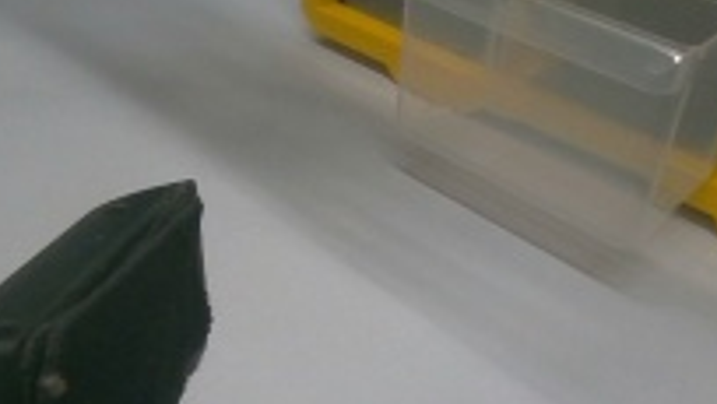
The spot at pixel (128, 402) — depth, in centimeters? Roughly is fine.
Its depth is about 8 centimeters.
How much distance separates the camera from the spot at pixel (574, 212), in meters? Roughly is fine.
Roughly 0.28 meters from the viewpoint.
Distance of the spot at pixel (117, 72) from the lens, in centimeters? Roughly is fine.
Its depth is about 41 centimeters.
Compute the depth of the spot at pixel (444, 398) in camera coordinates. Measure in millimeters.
Looks like 237 millimeters.
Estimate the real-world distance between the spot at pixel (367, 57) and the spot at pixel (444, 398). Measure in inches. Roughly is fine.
Best guess: 10 inches.
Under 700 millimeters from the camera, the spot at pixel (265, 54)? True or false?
True
